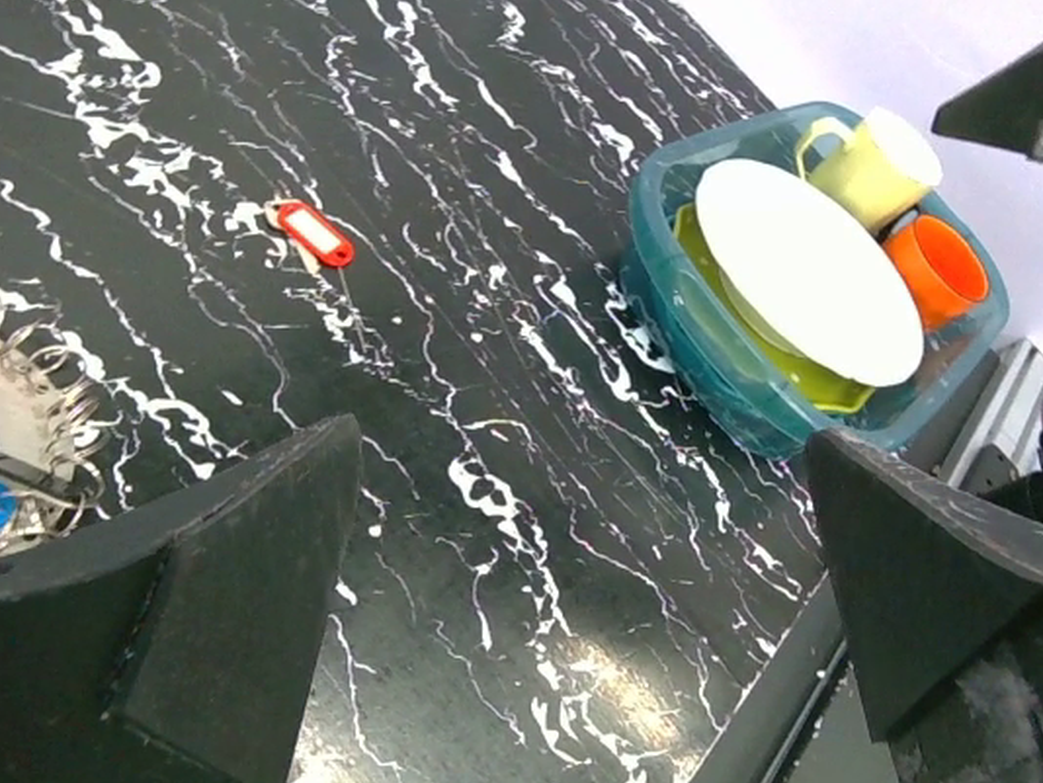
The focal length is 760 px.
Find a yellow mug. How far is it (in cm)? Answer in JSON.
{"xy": [881, 168], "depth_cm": 61.5}
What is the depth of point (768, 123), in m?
0.604
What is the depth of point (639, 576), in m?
0.430
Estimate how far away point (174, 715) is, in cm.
8.5
